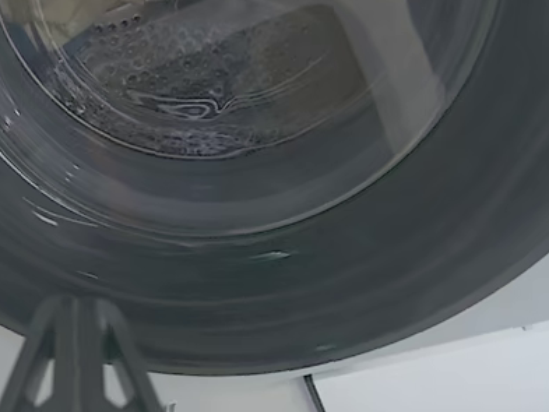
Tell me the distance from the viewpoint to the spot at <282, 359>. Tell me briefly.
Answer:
Looks like 45.2 cm.
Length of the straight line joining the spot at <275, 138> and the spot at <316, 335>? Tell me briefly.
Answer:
~12.7 cm
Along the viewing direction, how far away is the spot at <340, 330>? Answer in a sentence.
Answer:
It's about 45.2 cm away.
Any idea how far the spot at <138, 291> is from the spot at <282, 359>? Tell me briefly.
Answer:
About 10.1 cm.
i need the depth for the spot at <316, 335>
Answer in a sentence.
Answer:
It's roughly 45.3 cm from the lens.
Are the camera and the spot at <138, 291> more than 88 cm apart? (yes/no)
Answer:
No
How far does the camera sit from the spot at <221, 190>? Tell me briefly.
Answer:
Approximately 45.6 cm.
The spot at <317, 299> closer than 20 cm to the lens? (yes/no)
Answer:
No
